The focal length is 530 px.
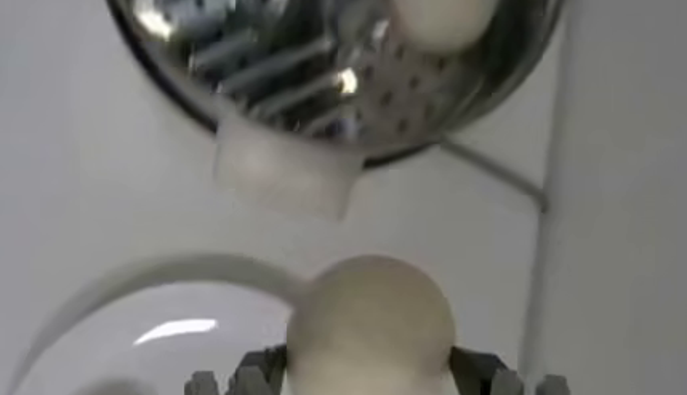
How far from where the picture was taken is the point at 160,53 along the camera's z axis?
0.322 meters

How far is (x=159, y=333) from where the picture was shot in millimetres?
448

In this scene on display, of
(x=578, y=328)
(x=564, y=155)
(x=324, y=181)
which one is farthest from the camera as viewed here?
(x=564, y=155)

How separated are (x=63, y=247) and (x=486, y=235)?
0.403 meters

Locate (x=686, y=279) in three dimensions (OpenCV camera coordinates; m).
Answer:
(0.267, 0.064, 0.406)

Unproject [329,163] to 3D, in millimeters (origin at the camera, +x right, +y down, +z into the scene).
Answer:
(-8, -19, 310)

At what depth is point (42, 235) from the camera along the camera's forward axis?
1.455 ft

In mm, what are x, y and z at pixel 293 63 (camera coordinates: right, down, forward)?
(-33, -90, 367)

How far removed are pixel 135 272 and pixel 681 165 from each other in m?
0.470

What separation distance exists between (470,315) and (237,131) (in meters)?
0.346

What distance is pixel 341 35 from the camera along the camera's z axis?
14.88 inches

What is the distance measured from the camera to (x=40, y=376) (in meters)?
0.412

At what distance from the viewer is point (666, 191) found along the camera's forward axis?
0.446m

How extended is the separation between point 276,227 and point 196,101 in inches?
7.80

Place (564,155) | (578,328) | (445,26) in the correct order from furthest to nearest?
(564,155), (578,328), (445,26)

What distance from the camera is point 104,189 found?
0.462 metres

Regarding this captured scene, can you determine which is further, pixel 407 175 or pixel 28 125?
pixel 407 175

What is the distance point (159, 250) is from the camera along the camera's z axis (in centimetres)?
46.7

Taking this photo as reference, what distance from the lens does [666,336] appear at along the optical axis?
0.410m

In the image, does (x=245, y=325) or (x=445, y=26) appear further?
(x=245, y=325)

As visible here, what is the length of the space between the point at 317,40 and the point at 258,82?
0.052m

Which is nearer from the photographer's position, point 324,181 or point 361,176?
point 324,181

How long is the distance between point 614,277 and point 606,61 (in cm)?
22.8
